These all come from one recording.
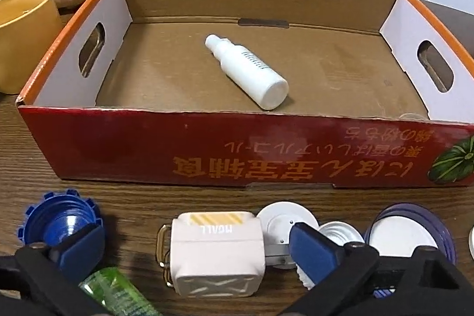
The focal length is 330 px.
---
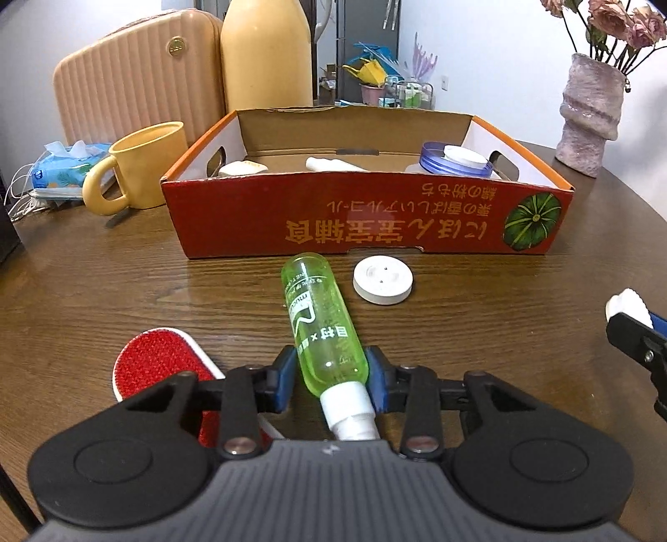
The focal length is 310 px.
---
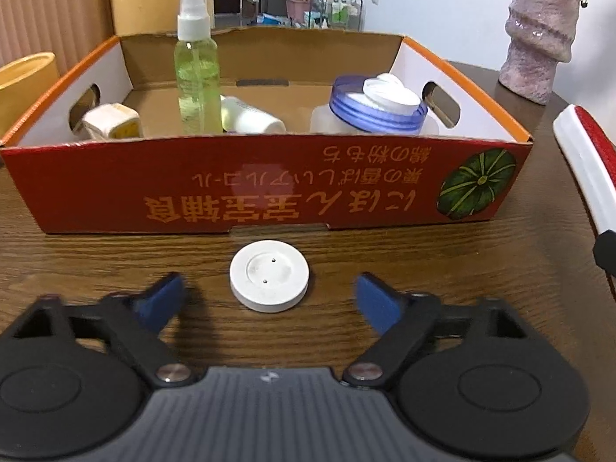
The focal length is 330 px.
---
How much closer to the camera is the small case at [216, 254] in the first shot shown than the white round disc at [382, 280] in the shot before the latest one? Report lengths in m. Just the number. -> 0.065
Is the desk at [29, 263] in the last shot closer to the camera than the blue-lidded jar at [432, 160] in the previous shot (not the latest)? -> yes
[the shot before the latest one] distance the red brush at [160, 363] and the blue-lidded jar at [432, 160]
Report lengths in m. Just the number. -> 0.242
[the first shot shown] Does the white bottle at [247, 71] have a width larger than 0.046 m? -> no
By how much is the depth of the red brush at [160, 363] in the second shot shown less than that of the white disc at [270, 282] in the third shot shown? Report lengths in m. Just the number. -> 0.026
